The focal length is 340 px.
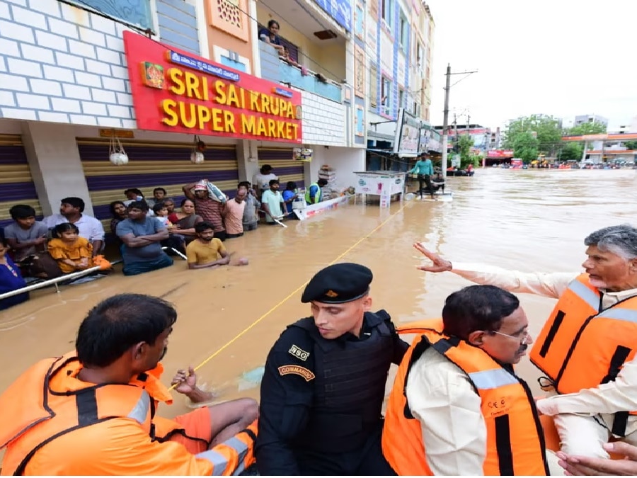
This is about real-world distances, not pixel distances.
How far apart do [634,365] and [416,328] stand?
1.10 metres

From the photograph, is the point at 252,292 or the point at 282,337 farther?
the point at 252,292

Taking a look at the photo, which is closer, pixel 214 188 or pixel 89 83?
pixel 89 83

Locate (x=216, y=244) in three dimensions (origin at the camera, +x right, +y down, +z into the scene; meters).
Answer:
(-1.59, 0.09, 5.53)

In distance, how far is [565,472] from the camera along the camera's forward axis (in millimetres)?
1576

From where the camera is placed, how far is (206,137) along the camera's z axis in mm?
8119

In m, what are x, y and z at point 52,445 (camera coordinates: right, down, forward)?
(-0.80, 0.62, 1.09)

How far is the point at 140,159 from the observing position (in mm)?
6869

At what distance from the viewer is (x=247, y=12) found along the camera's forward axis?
7.17 metres

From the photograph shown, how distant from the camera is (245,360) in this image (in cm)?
304

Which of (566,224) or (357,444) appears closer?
(357,444)

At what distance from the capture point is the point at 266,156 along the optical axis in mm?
10424

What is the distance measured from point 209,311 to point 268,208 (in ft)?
16.2

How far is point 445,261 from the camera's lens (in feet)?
7.72

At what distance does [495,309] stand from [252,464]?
1.30 meters

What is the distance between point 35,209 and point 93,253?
1.29 meters

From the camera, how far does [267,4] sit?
360 inches

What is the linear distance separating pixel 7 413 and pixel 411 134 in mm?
17217

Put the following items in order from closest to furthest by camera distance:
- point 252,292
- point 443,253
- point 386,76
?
point 252,292 → point 443,253 → point 386,76

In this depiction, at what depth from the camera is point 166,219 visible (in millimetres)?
6148

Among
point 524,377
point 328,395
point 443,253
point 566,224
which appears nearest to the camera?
point 328,395

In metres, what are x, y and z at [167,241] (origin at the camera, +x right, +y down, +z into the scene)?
(-2.58, 0.05, 6.12)

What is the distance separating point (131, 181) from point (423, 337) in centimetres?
684
